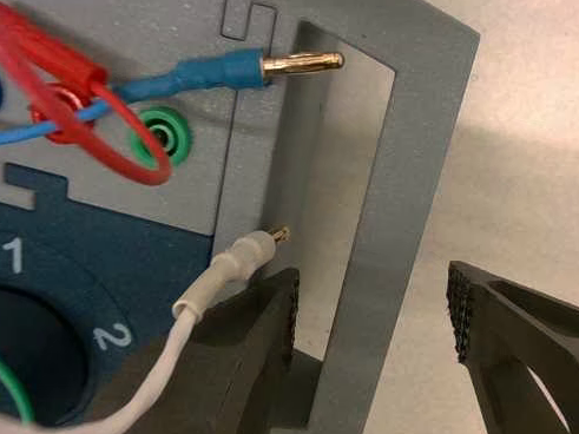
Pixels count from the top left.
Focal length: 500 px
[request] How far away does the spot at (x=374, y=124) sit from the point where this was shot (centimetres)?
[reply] 19 centimeters
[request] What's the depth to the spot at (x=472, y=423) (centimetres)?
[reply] 23 centimeters
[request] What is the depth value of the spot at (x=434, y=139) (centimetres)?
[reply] 10 centimeters
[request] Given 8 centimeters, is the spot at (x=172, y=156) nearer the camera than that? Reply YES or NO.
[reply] NO
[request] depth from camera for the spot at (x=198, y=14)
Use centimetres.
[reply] 11 centimeters
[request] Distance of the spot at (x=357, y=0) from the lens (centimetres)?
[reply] 10 centimeters
